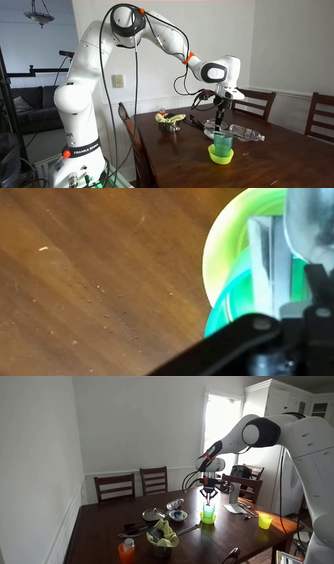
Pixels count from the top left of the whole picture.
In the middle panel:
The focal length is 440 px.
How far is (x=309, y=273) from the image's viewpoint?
6.03 inches

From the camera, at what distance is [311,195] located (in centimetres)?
15.4

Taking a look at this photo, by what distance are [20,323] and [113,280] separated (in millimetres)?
86

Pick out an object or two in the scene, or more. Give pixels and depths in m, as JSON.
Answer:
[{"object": "metal spoon", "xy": [329, 194], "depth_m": 0.152}]

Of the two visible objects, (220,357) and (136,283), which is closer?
(220,357)

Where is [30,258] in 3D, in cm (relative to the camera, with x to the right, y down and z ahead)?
(-10.2, -1.9, 36.1)

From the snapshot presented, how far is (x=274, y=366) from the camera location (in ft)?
0.39

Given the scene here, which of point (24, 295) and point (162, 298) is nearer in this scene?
point (162, 298)

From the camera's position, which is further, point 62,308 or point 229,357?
point 62,308

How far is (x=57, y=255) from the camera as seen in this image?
1.166 feet

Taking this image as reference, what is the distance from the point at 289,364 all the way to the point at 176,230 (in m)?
0.22

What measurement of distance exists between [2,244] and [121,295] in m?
0.10

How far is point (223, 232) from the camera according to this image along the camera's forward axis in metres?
0.28

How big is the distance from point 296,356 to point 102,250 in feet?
0.81

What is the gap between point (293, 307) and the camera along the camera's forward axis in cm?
14.5

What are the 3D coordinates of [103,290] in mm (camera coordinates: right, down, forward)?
(-48, 6, 356)

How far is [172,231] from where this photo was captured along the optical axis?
32.9 cm

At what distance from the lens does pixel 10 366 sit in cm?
39.3
